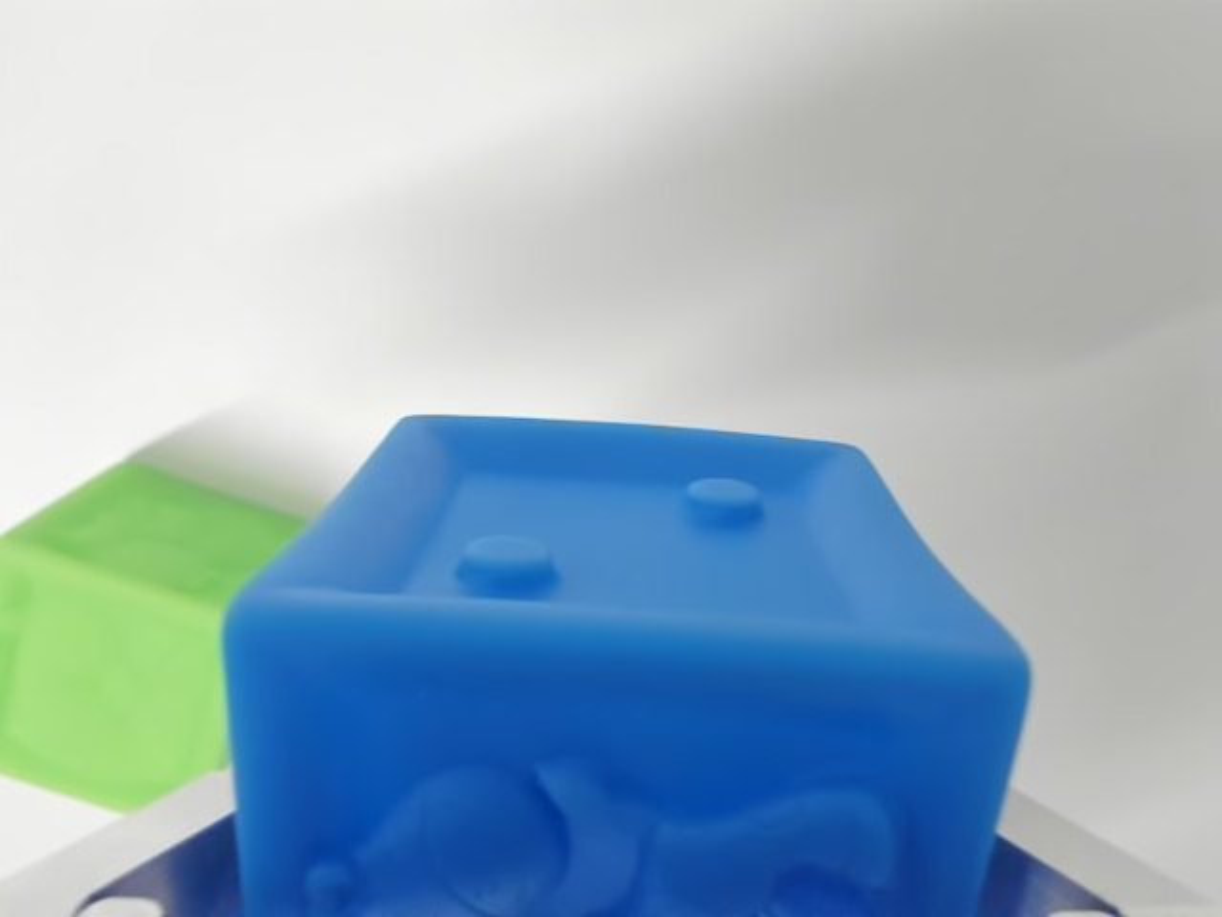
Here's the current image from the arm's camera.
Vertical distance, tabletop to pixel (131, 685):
0.051 meters
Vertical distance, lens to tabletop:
0.230 meters
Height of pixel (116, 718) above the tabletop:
0.051 meters
